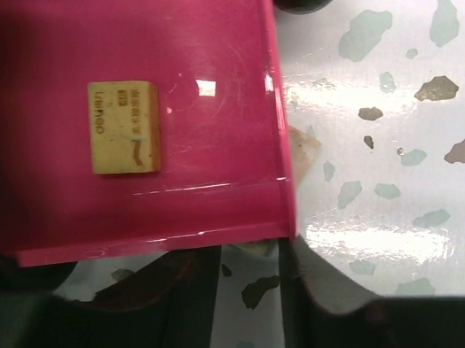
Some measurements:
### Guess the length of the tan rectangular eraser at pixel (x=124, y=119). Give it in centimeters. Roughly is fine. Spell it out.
three centimetres

